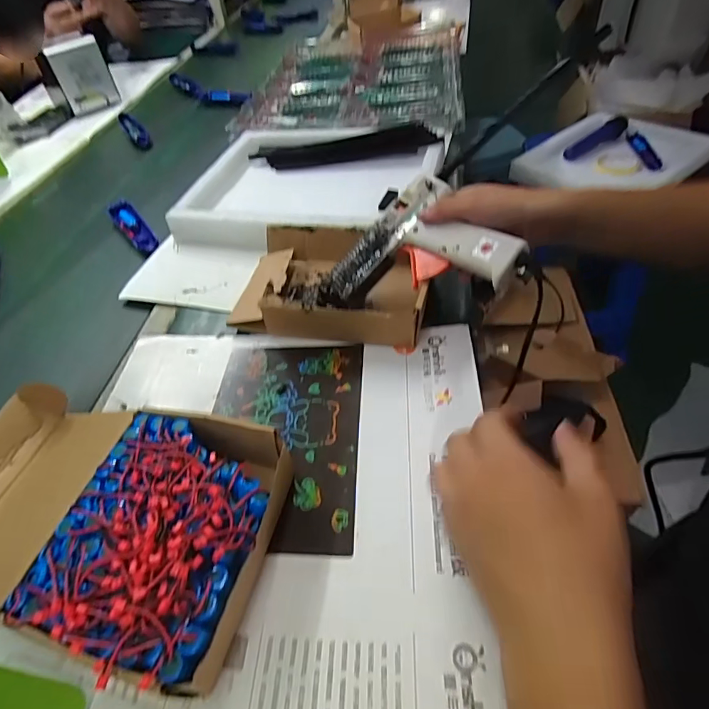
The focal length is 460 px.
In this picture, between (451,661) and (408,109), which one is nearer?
(451,661)

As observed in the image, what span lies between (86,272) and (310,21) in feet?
4.035

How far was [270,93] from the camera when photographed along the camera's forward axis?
0.899 m

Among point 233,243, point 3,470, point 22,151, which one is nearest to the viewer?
point 3,470

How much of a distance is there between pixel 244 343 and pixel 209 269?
0.146 m

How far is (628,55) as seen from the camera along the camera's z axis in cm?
169.4

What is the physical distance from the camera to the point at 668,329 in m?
1.214

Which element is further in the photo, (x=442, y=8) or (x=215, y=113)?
(x=442, y=8)

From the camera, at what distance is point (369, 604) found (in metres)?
0.323

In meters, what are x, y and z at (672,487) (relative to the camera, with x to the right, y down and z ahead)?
(0.697, 0.288, 1.062)

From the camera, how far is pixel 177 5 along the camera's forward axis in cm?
134.7

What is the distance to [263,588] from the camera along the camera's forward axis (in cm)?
33.8

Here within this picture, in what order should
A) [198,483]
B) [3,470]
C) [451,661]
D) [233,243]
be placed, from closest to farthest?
[451,661]
[198,483]
[3,470]
[233,243]

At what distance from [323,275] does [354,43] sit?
762 mm

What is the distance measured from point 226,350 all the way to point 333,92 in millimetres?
650

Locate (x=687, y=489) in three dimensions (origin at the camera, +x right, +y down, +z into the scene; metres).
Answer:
(0.719, 0.290, 1.048)

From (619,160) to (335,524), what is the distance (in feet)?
3.189

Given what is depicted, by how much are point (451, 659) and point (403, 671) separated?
30mm

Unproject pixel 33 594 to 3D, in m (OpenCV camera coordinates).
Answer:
(-0.204, 0.151, 0.290)

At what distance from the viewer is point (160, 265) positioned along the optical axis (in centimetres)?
59.9

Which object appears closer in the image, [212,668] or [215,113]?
[212,668]

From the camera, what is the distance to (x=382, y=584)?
331mm

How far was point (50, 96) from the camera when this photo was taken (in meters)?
1.055
